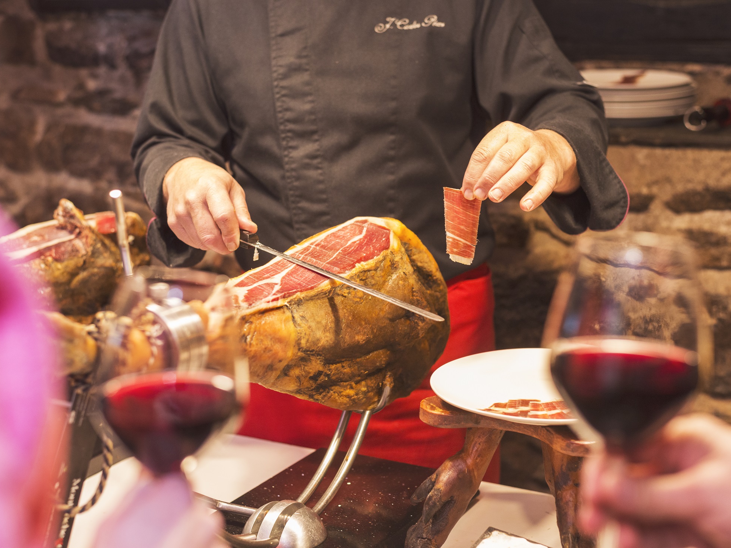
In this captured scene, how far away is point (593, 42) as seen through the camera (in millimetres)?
2210

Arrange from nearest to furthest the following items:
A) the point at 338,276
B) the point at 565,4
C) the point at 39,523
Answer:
the point at 39,523, the point at 338,276, the point at 565,4

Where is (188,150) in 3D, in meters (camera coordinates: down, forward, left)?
(-0.29, 1.61, 0.41)

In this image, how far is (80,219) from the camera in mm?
1597

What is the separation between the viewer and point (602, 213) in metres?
1.42

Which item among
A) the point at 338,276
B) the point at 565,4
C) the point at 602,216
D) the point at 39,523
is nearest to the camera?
the point at 39,523

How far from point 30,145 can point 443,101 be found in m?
2.25

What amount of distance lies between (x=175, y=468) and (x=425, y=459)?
109cm

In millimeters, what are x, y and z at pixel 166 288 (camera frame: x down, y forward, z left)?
(12, 564, 163)

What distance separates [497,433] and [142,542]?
78cm

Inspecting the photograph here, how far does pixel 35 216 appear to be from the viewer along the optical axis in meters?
3.16

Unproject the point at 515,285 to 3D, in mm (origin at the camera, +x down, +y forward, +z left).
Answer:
(39, 2302, -499)

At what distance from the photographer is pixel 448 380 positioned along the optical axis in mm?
1114

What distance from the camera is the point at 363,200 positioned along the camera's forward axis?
1631 millimetres

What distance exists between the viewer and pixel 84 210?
3.05 meters

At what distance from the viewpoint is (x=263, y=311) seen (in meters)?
1.13

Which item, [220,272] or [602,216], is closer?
[602,216]

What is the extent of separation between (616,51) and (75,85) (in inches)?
85.9

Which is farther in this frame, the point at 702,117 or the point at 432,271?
the point at 702,117

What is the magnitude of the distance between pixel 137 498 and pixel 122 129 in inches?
105

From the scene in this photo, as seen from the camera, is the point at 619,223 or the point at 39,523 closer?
the point at 39,523

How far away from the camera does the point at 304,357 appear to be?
3.87ft

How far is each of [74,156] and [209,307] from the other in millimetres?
2756
